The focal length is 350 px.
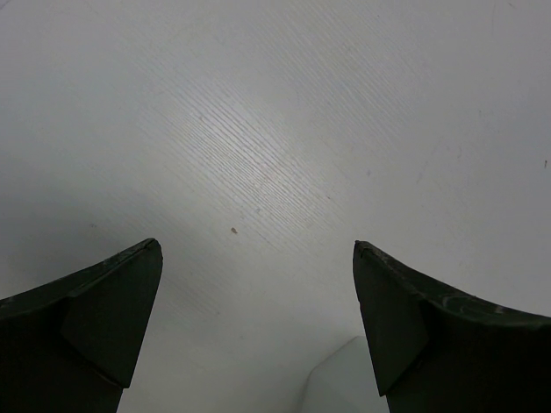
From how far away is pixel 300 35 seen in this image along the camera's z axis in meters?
0.326

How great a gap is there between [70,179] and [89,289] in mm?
224

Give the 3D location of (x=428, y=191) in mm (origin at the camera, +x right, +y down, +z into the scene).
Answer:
(170, -17, 386)

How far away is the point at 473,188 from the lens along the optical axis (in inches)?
15.96

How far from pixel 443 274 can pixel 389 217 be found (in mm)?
103

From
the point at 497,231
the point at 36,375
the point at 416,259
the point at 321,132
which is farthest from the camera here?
the point at 497,231

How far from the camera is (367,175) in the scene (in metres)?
0.360

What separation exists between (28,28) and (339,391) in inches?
15.37

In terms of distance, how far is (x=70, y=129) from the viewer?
272 millimetres

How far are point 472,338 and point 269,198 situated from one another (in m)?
0.271

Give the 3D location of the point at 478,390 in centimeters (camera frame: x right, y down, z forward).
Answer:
(3.8, 3.5, 6.4)

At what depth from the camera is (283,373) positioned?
347 millimetres

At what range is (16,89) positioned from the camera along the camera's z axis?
0.849ft

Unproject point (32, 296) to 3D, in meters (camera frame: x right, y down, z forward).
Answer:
(-0.060, 0.022, 0.082)

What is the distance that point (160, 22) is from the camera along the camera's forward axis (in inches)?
11.30

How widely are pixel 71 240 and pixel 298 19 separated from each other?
283 millimetres

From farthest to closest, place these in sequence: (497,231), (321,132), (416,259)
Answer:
1. (497,231)
2. (416,259)
3. (321,132)

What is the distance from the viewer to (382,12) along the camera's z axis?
0.351 meters

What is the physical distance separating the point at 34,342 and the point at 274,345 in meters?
0.299

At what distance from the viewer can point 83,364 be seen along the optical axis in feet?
0.286

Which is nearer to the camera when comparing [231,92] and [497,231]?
[231,92]

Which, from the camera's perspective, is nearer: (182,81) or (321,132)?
(182,81)

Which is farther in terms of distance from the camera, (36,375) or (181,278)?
(181,278)
